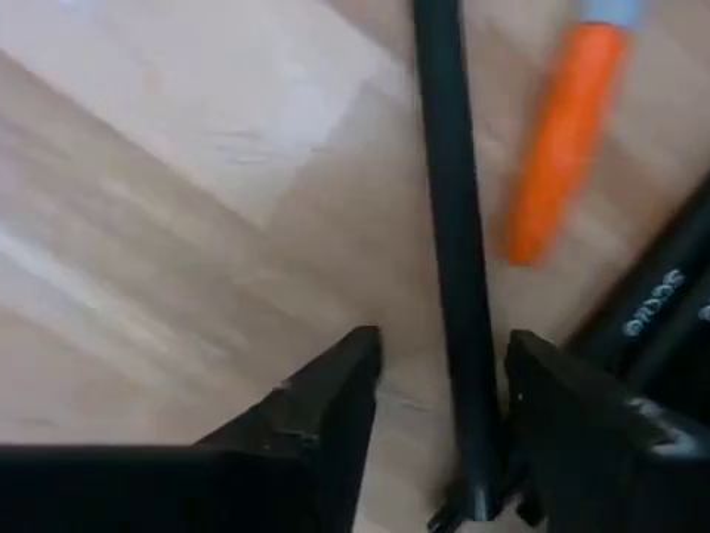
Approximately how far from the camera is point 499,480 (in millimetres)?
107

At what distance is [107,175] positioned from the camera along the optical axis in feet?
0.33

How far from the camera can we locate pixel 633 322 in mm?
103

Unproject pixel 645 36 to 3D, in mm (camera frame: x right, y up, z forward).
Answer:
(65, 52, 102)

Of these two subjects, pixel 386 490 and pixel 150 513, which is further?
pixel 386 490

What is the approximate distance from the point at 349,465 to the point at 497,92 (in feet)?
0.27

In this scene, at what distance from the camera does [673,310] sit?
10.3 cm

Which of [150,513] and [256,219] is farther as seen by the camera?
[256,219]

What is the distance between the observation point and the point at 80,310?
103 millimetres

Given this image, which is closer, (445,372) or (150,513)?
(150,513)

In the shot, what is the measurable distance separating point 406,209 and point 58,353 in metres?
0.08

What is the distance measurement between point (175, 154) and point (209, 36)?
0.02m

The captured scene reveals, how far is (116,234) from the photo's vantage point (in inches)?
3.98

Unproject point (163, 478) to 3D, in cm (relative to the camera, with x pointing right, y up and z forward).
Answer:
(-1.4, -1.5, 3.6)

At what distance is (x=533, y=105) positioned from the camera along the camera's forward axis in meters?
0.10

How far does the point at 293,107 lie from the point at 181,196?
0.03 m

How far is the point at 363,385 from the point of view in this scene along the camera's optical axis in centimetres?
8.6

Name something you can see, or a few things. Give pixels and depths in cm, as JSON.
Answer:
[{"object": "black rod", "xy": [451, 253], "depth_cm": 10.1}]
